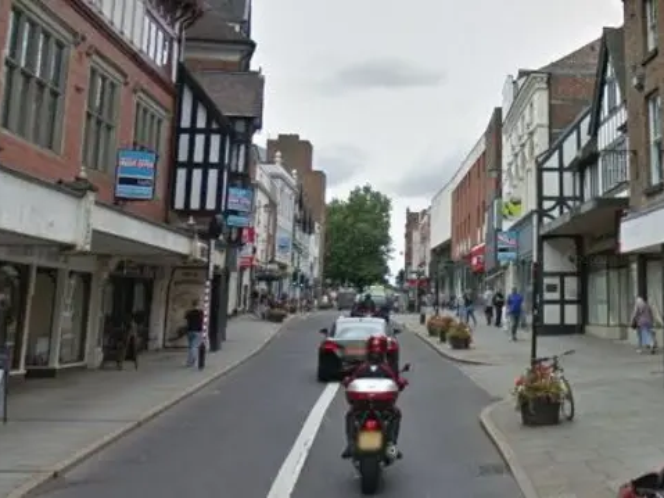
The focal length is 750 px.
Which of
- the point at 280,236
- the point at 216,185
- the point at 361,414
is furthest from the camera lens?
the point at 280,236

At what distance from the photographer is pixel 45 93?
15.1 m

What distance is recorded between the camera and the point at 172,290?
25.2m

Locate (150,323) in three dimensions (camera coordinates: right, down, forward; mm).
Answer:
(-5988, 2470, 24759)

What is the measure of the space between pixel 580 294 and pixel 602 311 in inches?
84.6

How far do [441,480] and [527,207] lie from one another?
31064mm

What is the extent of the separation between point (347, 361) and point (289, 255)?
162 feet

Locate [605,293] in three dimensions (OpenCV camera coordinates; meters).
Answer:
(10.29, 1.67, 27.90)

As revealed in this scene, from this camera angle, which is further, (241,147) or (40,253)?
(241,147)

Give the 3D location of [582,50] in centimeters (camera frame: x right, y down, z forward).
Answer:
(1369, -1081, 4043)

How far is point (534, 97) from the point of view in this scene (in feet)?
123

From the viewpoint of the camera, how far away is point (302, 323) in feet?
141

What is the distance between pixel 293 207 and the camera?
70.0 metres

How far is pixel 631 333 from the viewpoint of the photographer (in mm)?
24698

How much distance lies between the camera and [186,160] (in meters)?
23.8

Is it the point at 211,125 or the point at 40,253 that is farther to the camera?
the point at 211,125

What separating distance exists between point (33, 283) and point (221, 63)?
59.5ft

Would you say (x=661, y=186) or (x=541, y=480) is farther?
(x=661, y=186)

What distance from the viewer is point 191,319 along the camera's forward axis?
20.0 m

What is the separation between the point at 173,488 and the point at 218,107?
65.1 ft

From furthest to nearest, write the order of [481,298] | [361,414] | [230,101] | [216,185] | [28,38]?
1. [481,298]
2. [230,101]
3. [216,185]
4. [28,38]
5. [361,414]

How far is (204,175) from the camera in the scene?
937 inches

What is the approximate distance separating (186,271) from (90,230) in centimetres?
1240
